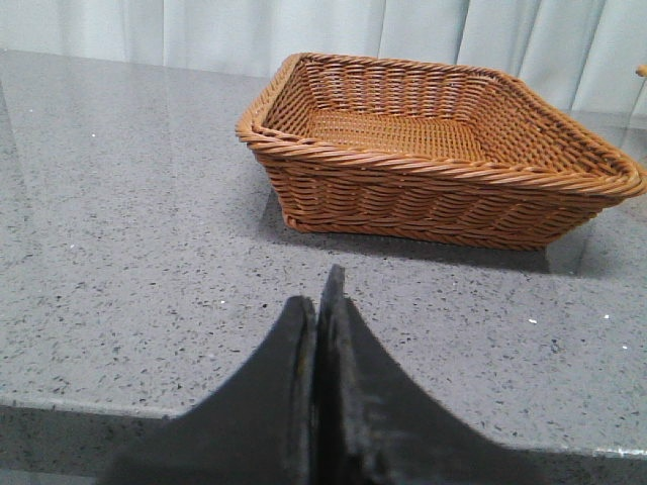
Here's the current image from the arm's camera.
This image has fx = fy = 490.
- point column 306, row 164 depth (inches): 10.7
- point column 449, row 297 compared to point column 18, row 378, nearer: point column 18, row 378
- sensor-to-point column 55, row 323 distance (inches): 8.8
- point column 627, row 52 distance from lens (inches): 28.4
- front-most of point column 626, row 231, point column 389, row 274: point column 389, row 274
